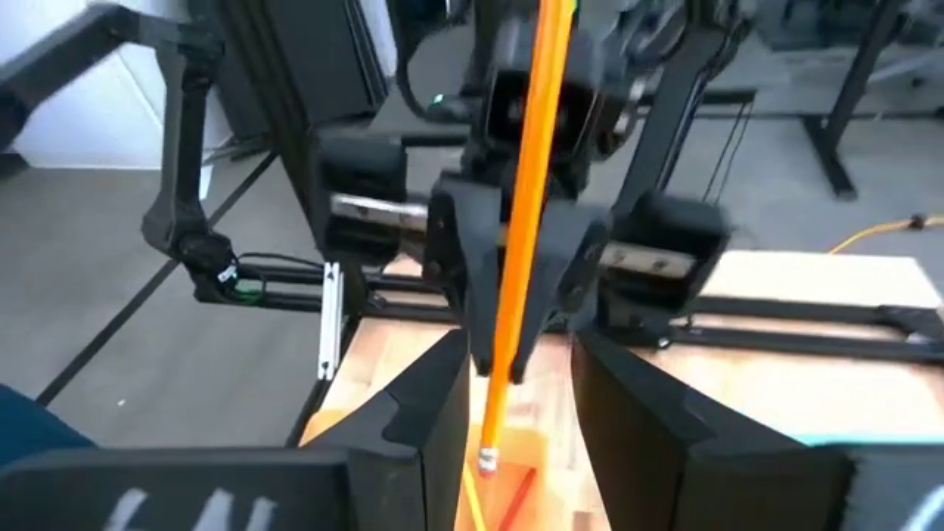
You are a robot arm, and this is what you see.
the pencil near x=506, y=334 forward distance from tips along the gripper's axis - 5 centimetres.
